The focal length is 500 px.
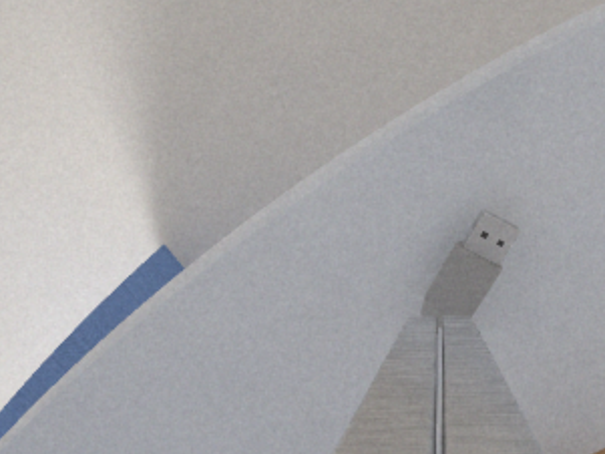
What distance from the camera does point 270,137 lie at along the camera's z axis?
84.6cm

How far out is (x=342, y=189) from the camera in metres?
0.144

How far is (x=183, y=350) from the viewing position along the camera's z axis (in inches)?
6.90

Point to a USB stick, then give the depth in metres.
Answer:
(471, 268), 0.134 metres

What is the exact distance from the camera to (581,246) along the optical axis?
134 millimetres

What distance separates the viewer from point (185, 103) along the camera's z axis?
0.855 meters

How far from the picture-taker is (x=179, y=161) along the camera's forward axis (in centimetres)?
89.3

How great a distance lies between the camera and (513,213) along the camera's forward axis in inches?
5.35

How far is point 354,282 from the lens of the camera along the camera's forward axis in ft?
0.503
